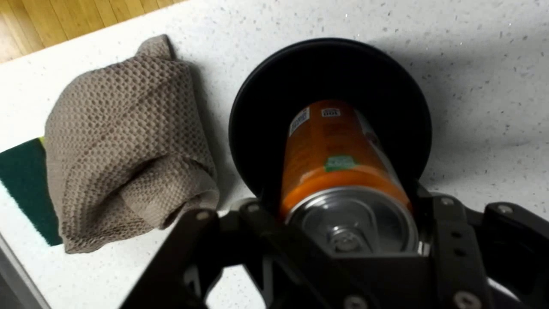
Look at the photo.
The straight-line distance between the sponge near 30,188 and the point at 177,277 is 31.3 cm.
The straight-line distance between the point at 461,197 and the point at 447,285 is 21.2 cm.
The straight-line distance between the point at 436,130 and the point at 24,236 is 45.4 cm.
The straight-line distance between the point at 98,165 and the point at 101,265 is 20.4 cm.
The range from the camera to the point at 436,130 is 23.7 cm.
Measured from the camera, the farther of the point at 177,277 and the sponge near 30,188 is the sponge near 30,188.
